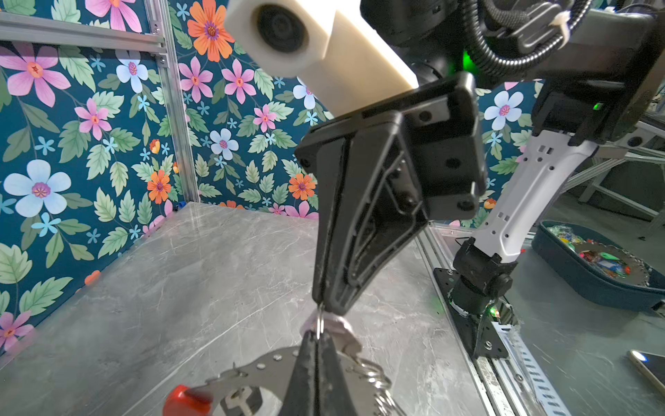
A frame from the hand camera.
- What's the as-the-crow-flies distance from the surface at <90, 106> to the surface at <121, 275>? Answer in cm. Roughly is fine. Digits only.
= 32
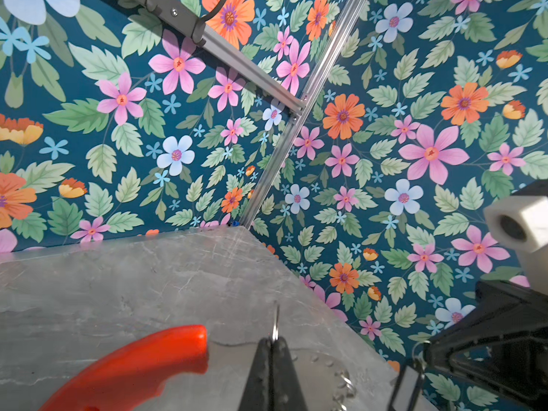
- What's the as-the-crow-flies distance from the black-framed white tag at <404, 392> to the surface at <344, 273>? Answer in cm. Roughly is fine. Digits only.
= 56
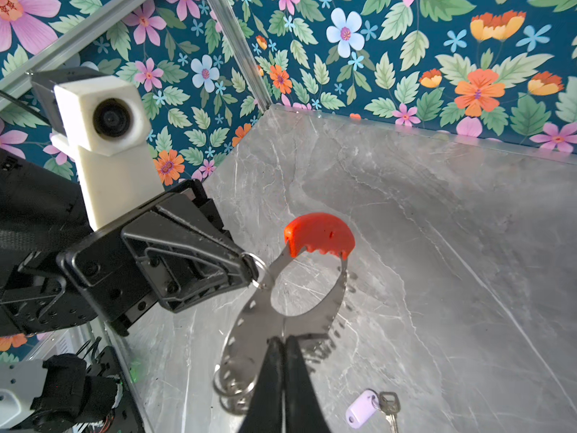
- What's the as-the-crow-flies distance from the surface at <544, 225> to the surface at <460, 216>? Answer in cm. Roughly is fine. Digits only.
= 10
